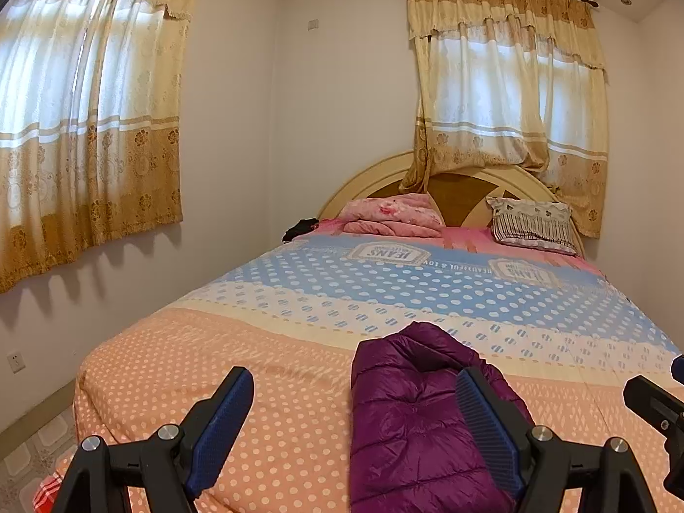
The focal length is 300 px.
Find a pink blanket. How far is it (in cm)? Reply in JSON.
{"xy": [408, 215], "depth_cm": 159.0}
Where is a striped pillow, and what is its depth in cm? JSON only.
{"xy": [520, 223], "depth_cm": 156.6}
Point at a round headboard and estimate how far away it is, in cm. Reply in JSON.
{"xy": [460, 193], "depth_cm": 183.9}
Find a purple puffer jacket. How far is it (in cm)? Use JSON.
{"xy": [419, 476], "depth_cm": 25.1}
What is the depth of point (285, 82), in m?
1.98
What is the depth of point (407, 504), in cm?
22.7
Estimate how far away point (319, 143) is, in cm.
208.8
